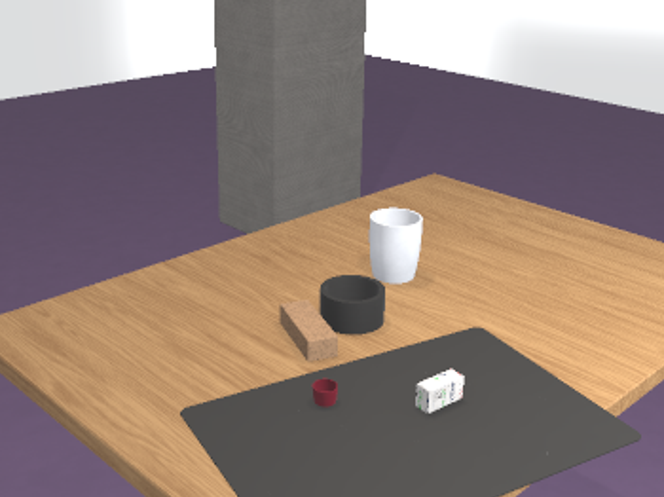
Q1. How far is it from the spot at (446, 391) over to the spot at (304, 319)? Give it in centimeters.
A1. 23.3

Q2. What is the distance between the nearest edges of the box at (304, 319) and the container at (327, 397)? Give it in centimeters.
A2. 7.8

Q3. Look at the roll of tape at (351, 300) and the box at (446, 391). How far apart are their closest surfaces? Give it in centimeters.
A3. 17.2

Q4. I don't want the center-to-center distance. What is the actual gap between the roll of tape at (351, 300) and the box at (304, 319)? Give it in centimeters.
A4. 1.3

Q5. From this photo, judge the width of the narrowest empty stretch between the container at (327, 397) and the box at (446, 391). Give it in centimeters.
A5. 9.2

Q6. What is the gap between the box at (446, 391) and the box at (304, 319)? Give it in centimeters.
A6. 14.6

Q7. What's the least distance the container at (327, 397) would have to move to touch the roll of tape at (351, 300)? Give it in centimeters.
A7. 15.3

